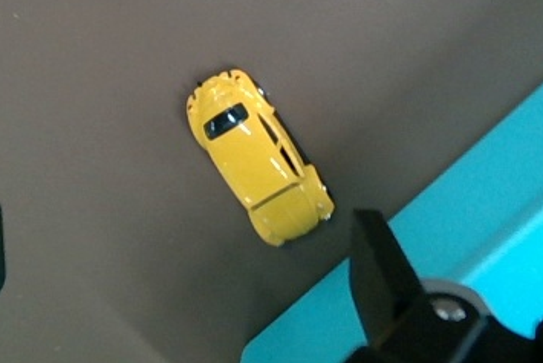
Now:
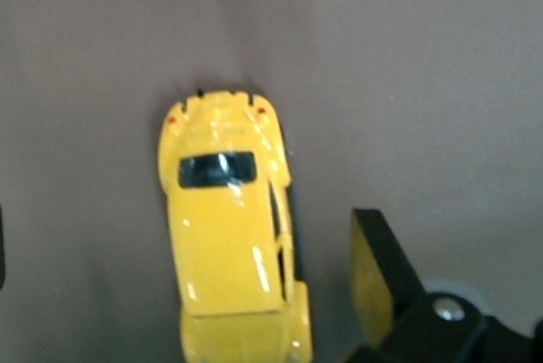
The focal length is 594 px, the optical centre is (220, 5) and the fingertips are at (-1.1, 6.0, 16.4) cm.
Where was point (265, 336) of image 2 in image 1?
[297, 201]
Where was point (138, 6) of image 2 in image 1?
[141, 52]
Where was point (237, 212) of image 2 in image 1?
[248, 140]
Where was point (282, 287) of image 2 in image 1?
[293, 170]
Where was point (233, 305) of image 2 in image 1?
[270, 191]
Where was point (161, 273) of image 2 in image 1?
[226, 197]
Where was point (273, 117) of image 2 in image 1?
[245, 77]
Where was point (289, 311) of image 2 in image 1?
[306, 182]
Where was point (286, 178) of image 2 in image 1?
[270, 108]
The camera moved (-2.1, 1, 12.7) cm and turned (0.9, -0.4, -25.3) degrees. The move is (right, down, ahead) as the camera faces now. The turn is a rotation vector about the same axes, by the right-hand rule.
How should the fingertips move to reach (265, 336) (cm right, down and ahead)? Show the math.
Match in image 1: (297, 201)
Lens distortion: small
Corrected for the turn = (297, 201) rotated by (-0.9, 0.4, 25.3) degrees = (208, 226)
Shift in y = 226 - 336 = -110 px
Pixels from centre = 226 - 5 = 221 px
Depth = (focal length × move down - pixels from centre × move ahead) / shift = (594 × 1 - 221 × 12.7) / (-110) = (594 - 2806.7) / (-110) = -2212.7 / (-110) = 20.1 cm
Right of the camera = (x - centre x) × depth / focal length = (265 - 220) × 20.1 / 594 = 1.5 cm
Down from the camera = (y - centre y) × depth / focal length = (336 - 5) × 20.1 / 594 = 11.2 cm
Offset = (right, down, depth) - fingertips = (1.5, 11.2, 20.1) - (-1.1, 6.0, 16.4) = (2.6, 5.2, 3.7) cm
Would the fingertips close on that exact spot? no
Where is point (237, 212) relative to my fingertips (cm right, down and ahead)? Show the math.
Match in image 1: (248, 140)
Lens distortion: small
Corrected for the turn = (248, 140) rotated by (-0.9, 0.4, 25.3) degrees = (189, 149)
Shift in y = 149 - 212 = -63 px
Pixels from centre = 149 - 5 = 144 px
Depth = (focal length × move down - pixels from centre × move ahead) / shift = (594 × 1 - 144 × 12.7) / (-63) = (594 - 1828.8) / (-63) = -1234.8 / (-63) = 19.6 cm
Right of the camera = (x - centre x) × depth / focal length = (237 - 220) × 19.6 / 594 = 0.6 cm
Down from the camera = (y - centre y) × depth / focal length = (212 - 5) × 19.6 / 594 = 6.8 cm
Offset = (right, down, depth) - fingertips = (0.6, 6.8, 19.6) - (-1.1, 6.0, 16.4) = (1.7, 0.8, 3.2) cm
Would the fingertips close on that exact spot? no
